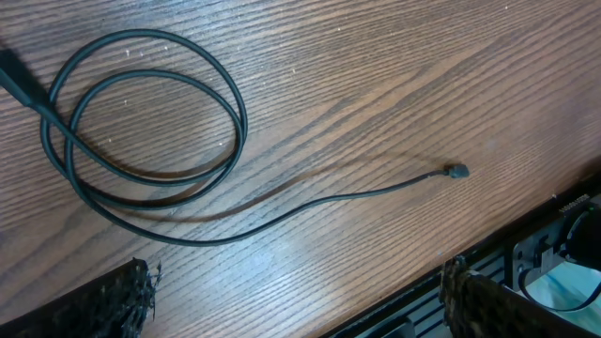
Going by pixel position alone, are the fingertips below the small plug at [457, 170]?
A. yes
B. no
A
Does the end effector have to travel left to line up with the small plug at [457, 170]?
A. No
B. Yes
A
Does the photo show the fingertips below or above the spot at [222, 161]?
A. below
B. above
A
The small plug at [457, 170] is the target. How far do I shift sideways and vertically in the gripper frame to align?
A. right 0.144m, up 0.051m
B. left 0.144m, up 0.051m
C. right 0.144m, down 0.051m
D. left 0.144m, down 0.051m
C
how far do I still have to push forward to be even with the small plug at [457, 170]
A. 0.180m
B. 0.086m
A
